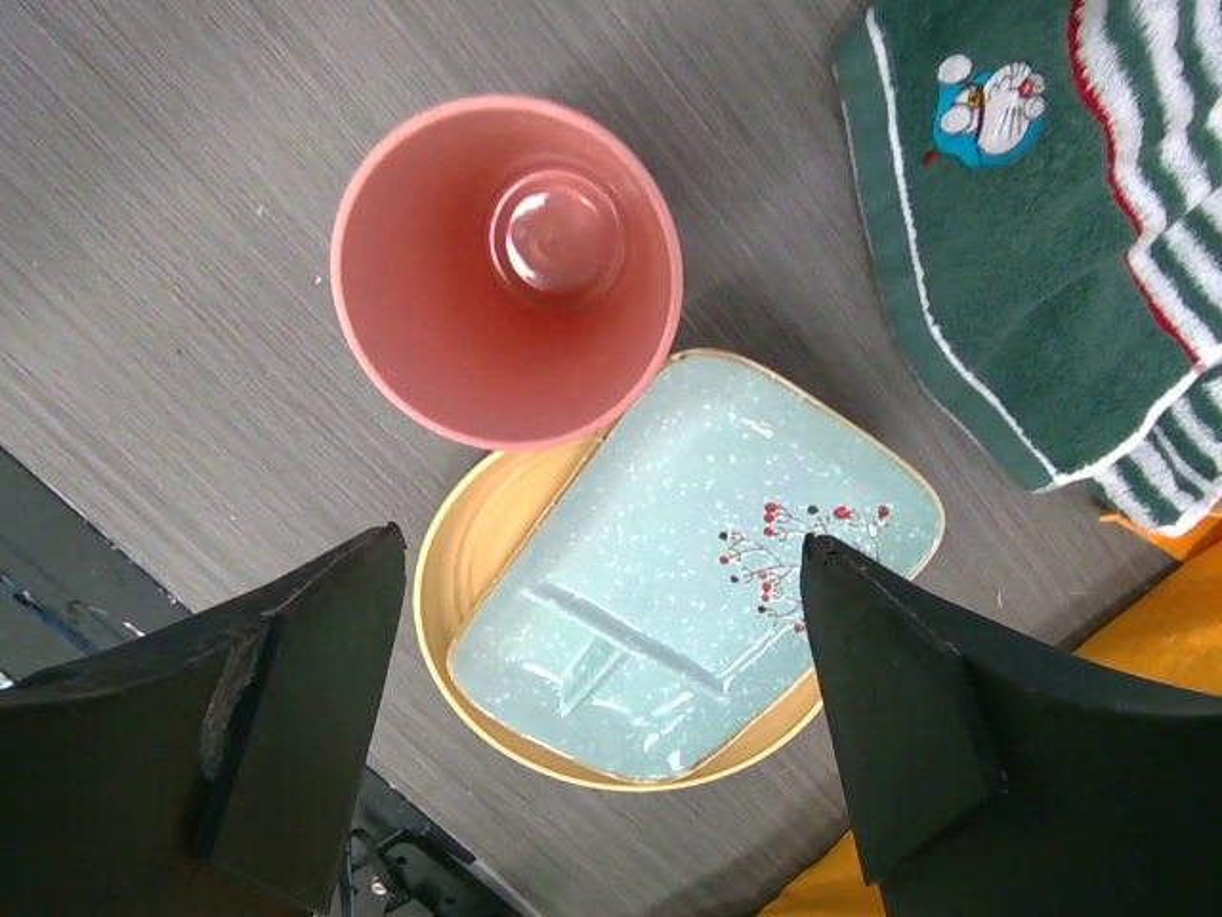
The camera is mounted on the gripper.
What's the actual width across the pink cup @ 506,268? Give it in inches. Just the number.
3.3

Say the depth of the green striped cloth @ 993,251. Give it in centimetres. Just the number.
25.6

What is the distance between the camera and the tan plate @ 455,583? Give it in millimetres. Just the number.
346

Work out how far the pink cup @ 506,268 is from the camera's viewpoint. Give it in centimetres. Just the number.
30.6

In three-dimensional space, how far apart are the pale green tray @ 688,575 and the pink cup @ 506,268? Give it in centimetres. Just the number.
15.1

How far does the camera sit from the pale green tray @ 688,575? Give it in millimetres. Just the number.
325

